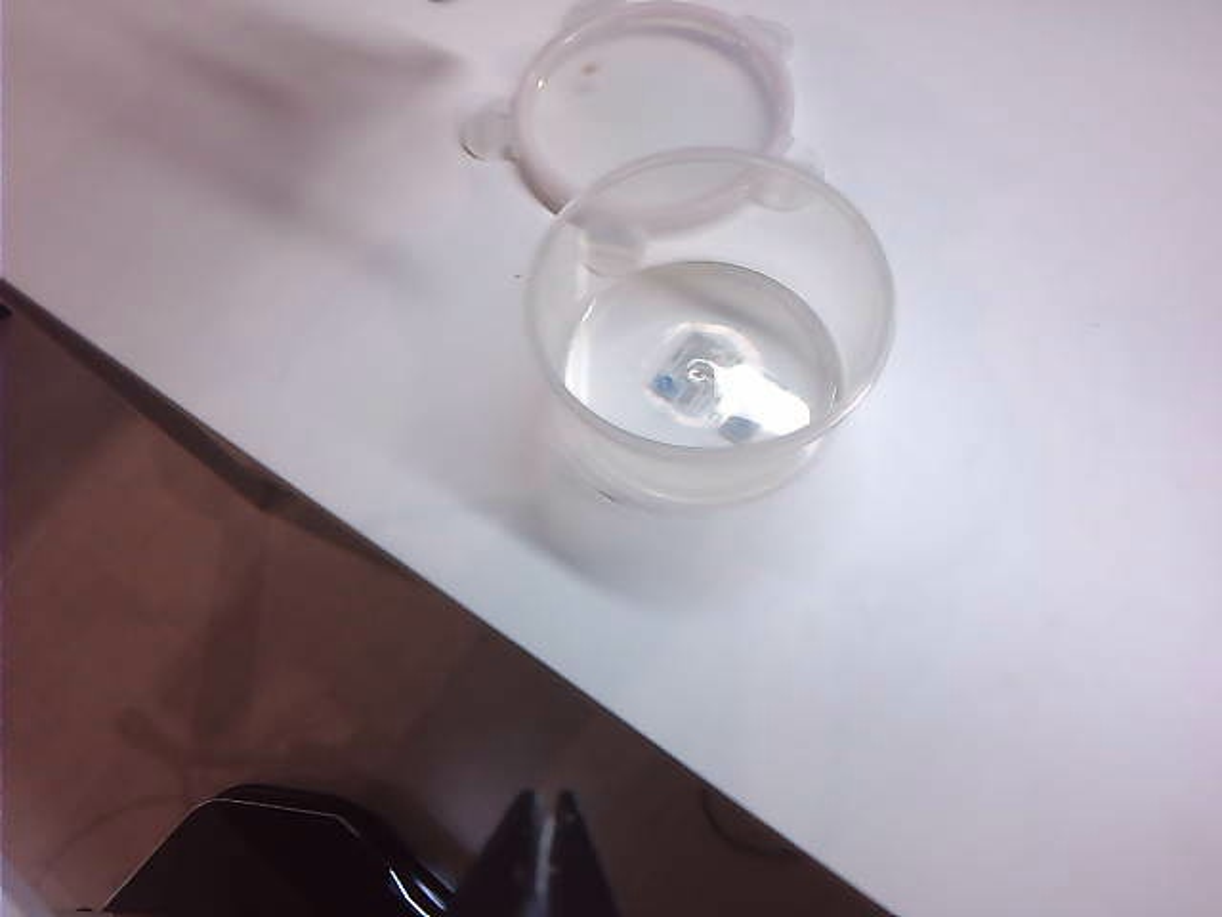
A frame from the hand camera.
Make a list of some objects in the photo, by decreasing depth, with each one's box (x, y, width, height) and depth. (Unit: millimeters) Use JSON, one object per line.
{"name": "black plastic object", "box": [105, 785, 344, 132], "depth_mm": 990}
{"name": "clear plastic lid", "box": [464, 0, 328, 210], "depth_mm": 514}
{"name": "clear plastic container", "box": [527, 149, 367, 355], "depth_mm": 448}

